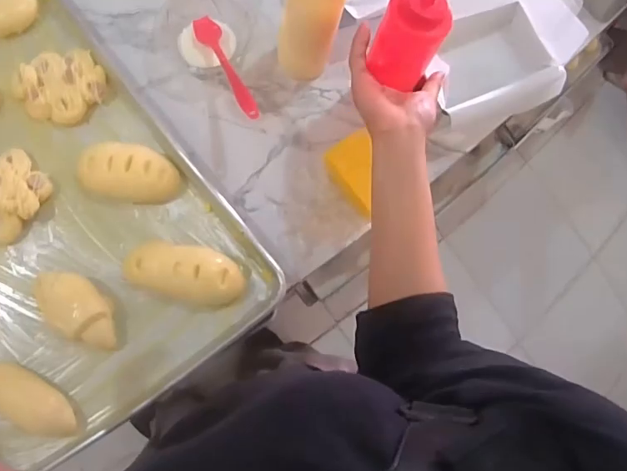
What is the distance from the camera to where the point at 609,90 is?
1619mm

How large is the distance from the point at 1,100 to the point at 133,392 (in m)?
0.385

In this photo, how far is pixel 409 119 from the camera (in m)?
0.419

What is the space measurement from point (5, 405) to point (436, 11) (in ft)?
1.944

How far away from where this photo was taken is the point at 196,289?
50.9 centimetres

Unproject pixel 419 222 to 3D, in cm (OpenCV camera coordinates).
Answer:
(8.9, -0.9, 42.6)

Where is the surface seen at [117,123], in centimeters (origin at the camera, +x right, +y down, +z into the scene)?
(-22.9, -12.8, 56.0)

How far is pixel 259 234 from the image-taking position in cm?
56.4

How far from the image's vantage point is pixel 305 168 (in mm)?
578

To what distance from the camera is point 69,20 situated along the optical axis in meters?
0.556

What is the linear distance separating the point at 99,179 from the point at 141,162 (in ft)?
0.164

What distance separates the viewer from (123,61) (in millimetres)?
564

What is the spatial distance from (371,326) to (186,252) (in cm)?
19.7

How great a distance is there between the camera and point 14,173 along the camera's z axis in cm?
49.7

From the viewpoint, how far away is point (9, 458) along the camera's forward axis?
0.457 meters

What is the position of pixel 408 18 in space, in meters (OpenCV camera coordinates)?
(0.092, -0.193, 0.432)
